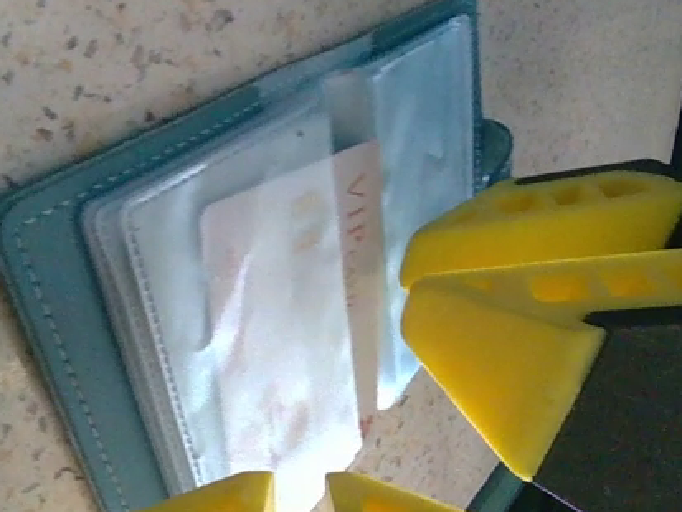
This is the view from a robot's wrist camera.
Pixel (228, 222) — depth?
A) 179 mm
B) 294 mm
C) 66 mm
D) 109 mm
D)
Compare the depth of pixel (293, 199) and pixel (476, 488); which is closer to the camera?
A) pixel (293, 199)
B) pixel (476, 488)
A)
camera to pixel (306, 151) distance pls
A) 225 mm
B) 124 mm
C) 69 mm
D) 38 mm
B)
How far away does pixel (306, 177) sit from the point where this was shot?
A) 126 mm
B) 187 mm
A)
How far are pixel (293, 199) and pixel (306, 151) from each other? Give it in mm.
10 mm
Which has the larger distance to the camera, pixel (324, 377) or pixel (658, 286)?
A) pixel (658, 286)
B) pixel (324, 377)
B)
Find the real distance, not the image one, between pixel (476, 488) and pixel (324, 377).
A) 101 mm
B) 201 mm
B)
